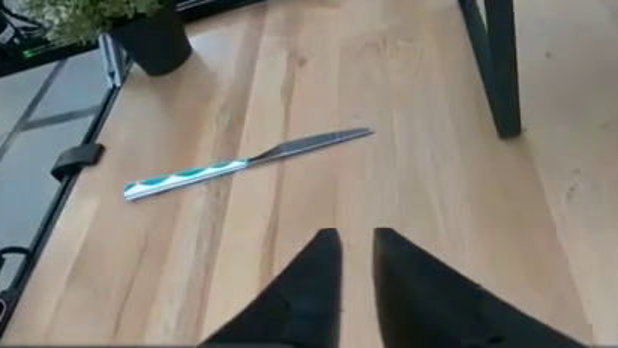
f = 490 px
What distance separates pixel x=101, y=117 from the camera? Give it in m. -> 0.561 meters
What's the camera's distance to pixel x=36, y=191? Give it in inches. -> 78.7 inches
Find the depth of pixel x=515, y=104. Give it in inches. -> 13.0 inches
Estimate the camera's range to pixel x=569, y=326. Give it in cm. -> 26.0 centimeters
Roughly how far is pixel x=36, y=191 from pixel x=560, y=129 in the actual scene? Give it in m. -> 2.114 meters
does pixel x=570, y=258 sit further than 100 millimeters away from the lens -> yes
